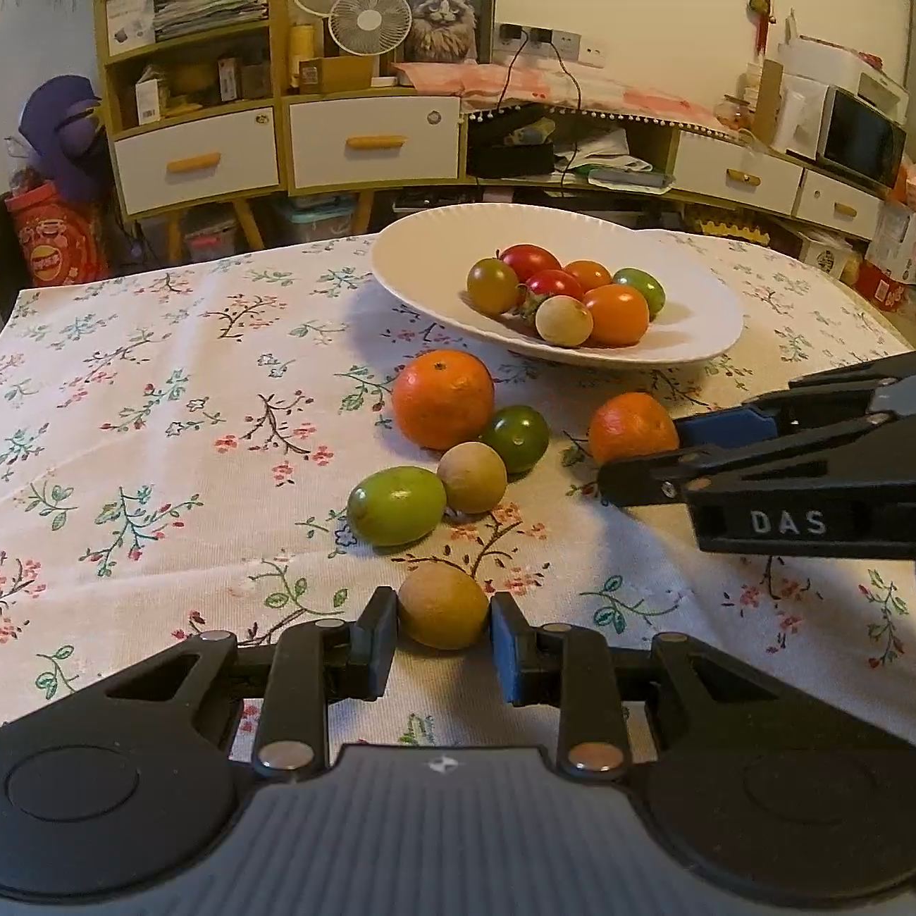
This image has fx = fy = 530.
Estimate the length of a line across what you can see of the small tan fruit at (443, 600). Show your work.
Physical size ≈ 2.6 cm
Opposite edges: (432, 648), (453, 565)
Apparent size = sqrt((453 - 432)^2 + (648 - 565)^2) = 86 px
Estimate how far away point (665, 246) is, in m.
0.31
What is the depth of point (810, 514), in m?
0.10
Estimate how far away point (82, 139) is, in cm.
78.0
